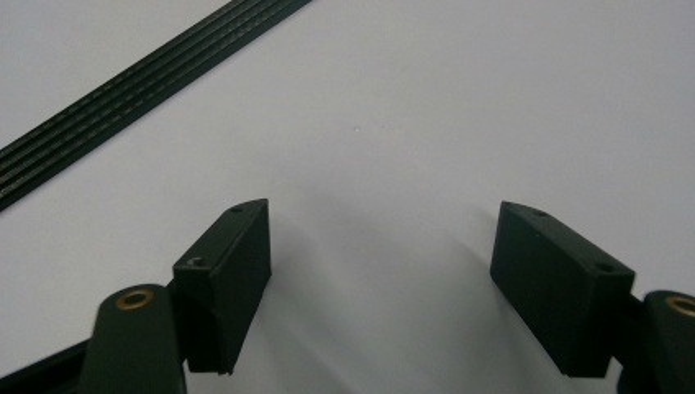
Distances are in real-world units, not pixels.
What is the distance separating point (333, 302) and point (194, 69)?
0.11m

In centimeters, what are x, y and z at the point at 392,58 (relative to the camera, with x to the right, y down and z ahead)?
(2.0, -6.1, 15.6)

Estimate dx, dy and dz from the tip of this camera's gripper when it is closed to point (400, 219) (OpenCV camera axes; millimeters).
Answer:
(9, 1, 6)

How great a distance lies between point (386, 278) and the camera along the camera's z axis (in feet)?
0.36

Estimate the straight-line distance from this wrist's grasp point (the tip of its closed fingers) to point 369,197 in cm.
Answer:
1.2

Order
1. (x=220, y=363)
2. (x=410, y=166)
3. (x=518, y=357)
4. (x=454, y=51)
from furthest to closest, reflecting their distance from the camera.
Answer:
(x=454, y=51) → (x=410, y=166) → (x=518, y=357) → (x=220, y=363)

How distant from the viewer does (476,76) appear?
0.15 meters

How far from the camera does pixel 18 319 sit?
0.336 feet

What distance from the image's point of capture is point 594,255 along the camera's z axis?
0.07 m

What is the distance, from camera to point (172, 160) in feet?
0.42

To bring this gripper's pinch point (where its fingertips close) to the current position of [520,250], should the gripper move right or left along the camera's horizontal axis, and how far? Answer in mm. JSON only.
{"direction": "right", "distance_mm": 31}

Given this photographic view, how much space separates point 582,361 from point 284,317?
0.07 meters

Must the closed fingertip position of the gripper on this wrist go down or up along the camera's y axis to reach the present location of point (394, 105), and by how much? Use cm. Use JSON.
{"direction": "up", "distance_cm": 4.3}

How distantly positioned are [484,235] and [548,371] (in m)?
0.04

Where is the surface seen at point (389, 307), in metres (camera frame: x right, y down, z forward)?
(0.012, 0.033, 0.105)

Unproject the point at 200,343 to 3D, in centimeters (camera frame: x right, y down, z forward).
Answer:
(-2.7, 2.7, 6.4)

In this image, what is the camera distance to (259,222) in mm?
85

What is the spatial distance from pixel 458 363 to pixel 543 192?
66 millimetres

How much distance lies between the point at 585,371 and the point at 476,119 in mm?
97

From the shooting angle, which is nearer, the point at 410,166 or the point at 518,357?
the point at 518,357

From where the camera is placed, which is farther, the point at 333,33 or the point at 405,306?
the point at 333,33

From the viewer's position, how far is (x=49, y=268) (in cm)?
11.0

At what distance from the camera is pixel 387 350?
10.0cm

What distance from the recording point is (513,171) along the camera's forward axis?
0.13m

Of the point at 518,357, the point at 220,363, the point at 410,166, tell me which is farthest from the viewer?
the point at 410,166

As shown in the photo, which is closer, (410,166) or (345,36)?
(410,166)

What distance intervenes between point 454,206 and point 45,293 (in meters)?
0.13
